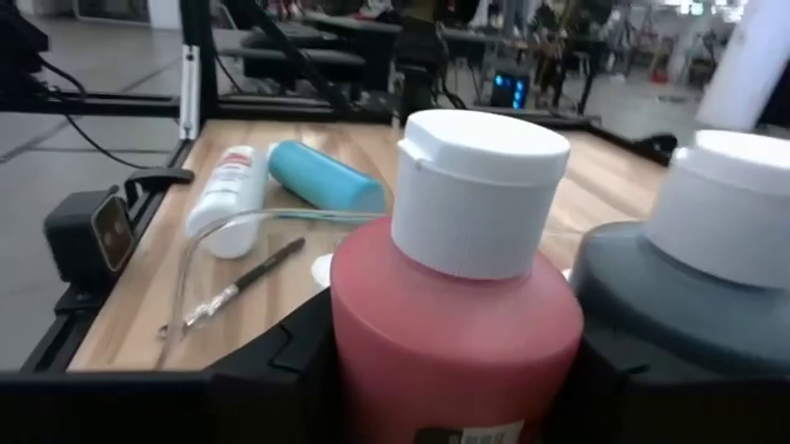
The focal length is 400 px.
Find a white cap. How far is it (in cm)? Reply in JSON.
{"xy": [484, 160], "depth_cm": 5.8}
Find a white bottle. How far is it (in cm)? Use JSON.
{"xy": [235, 191], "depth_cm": 30.4}
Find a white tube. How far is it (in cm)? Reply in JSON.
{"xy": [756, 57], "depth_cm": 496.5}
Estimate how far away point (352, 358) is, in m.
0.068
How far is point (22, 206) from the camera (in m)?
1.938
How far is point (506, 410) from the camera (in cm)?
6.4
